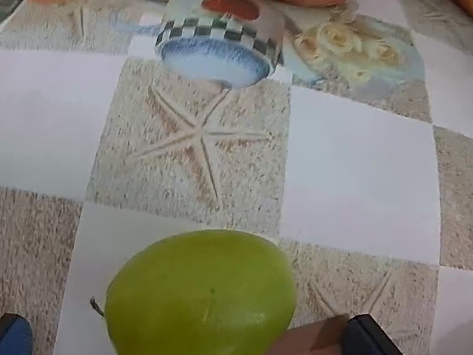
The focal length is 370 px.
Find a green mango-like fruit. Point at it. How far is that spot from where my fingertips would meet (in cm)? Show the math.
Where the fingertips would meet: pixel (187, 313), depth ~ 12.9 cm
Green mango-like fruit: pixel (197, 305), depth ~ 7.8 cm
Forward = object depth - fingertip depth = 7.8 - 12.9 = -5.1 cm
Right of the fingertips ~ 0.2 cm
Down from the fingertips ~ -1.6 cm
Total distance = sqrt(forward**2 + right**2 + down**2) = sqrt((-5.1)**2 + 0.2**2 + (-1.6)**2) = 5.3 cm
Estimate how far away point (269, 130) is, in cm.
12.7
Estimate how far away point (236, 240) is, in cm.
8.8
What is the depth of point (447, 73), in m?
0.139
